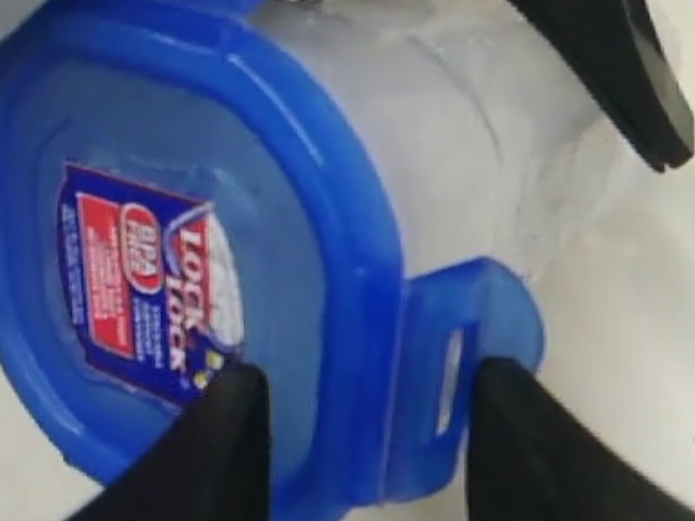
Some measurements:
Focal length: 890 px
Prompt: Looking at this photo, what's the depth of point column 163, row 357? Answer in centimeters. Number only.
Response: 13.1

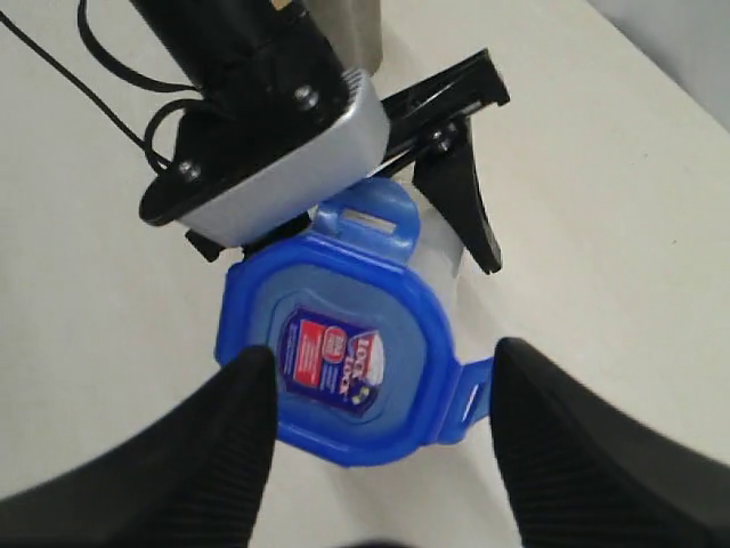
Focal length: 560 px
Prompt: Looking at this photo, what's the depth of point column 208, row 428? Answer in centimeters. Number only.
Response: 8.1

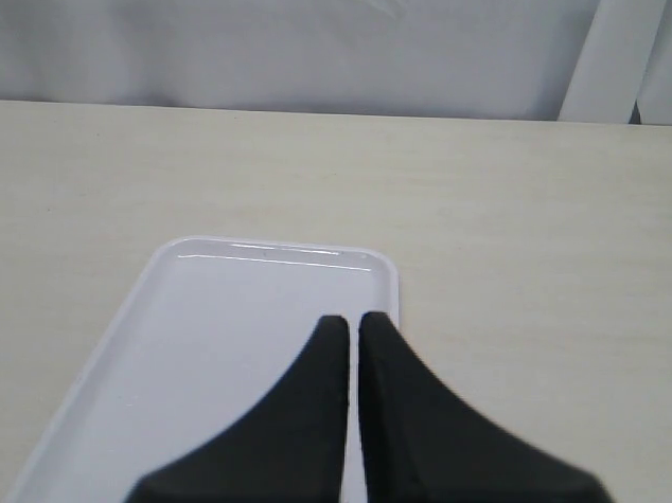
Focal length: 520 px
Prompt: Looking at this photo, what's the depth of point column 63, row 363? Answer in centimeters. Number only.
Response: 33.0

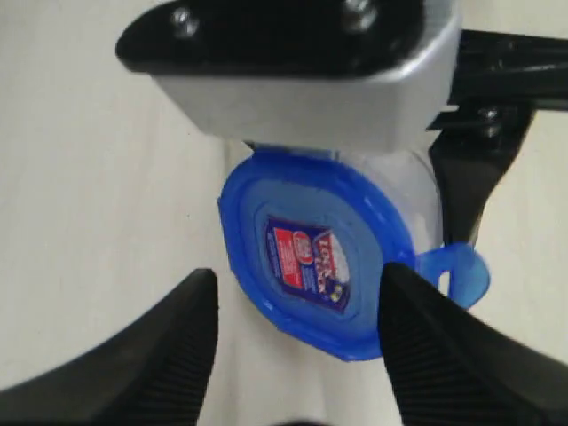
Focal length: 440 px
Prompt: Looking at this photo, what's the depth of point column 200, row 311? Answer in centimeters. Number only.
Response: 9.8

